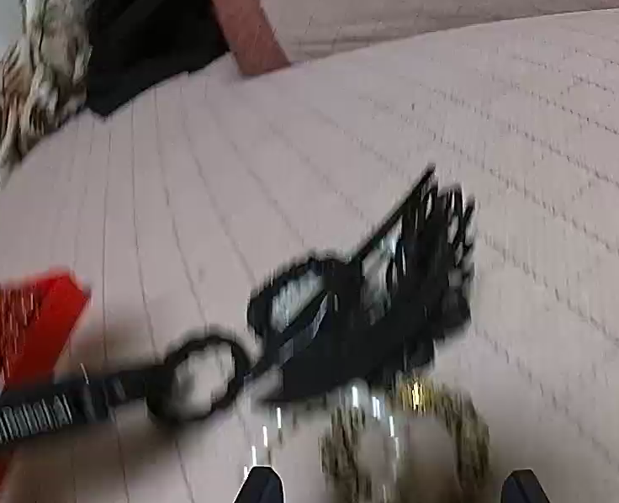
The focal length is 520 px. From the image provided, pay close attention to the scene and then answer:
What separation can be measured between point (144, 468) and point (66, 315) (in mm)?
161

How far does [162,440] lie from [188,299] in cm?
9.1

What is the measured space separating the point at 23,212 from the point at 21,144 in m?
0.34

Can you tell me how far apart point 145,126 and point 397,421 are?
0.54 m

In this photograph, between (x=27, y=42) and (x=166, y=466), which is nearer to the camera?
(x=166, y=466)

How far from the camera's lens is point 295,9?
54.2cm

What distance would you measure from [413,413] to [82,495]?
0.555 ft

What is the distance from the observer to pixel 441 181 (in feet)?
0.88

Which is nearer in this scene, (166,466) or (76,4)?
(166,466)

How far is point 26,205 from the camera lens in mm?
657

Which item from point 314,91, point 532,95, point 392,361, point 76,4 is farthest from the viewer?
point 76,4

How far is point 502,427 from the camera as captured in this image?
0.510ft

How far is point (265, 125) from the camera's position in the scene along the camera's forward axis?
435 mm

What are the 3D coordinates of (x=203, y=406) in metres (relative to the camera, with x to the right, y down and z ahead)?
(-0.050, 0.069, 0.226)

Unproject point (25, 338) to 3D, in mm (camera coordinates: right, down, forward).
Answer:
(-191, 48, 305)

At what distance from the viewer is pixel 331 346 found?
0.18 metres

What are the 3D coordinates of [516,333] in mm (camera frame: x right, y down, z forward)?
(77, 30, 181)

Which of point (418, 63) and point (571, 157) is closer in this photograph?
point (571, 157)

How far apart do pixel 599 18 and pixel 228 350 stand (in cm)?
38.8

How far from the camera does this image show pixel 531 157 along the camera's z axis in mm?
252

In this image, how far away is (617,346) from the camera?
156mm

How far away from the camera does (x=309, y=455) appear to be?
0.18 meters

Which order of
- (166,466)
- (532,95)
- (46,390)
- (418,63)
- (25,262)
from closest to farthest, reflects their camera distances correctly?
(46,390), (166,466), (532,95), (418,63), (25,262)
